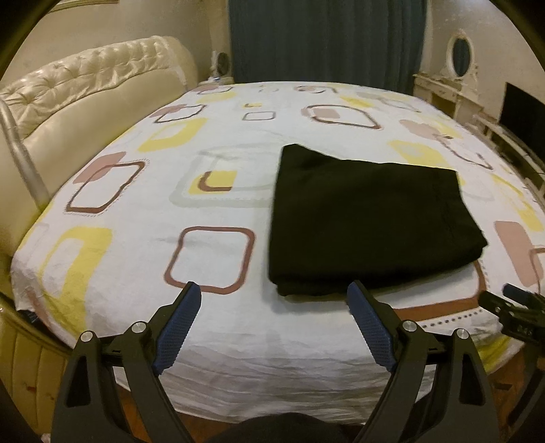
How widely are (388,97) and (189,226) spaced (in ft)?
4.635

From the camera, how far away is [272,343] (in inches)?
7.07

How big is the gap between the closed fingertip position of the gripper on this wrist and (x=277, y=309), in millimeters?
87

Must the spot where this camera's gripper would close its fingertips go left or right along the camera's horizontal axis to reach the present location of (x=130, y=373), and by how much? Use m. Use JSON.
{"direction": "left", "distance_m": 0.047}

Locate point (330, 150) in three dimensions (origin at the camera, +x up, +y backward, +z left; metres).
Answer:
(0.173, -0.441, -0.126)

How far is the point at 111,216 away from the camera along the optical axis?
32.1 cm

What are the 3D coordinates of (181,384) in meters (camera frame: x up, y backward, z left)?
(-0.168, -0.157, 0.099)

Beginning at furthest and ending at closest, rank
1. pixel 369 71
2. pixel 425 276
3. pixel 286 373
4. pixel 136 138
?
pixel 369 71 → pixel 136 138 → pixel 425 276 → pixel 286 373

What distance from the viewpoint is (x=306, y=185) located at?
265 mm

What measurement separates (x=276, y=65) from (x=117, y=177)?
2.723m

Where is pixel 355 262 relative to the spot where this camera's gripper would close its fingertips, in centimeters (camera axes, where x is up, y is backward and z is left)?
(0.0, -5.9, -7.8)

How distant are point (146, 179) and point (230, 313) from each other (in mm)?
378

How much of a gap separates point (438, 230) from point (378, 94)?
129.1 cm

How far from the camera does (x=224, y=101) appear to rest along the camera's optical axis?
888 mm

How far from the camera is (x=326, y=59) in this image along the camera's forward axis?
2.047 meters

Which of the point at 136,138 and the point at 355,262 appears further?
the point at 136,138

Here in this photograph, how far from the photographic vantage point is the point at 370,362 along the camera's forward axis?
0.518 ft

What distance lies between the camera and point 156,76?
901 millimetres

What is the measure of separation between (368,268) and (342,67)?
3.013 m

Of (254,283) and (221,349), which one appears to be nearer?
(221,349)

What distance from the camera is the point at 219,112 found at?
72.4 centimetres

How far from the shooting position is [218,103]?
2.819ft

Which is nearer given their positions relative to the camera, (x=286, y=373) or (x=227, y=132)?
(x=286, y=373)

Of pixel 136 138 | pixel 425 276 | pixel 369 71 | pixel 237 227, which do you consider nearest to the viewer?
pixel 425 276

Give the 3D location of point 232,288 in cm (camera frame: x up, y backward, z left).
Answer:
(-6.8, -22.1, 4.7)

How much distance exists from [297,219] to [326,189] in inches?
2.45

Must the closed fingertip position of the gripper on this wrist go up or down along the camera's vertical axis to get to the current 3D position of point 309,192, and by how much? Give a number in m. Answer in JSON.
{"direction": "up", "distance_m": 0.077}
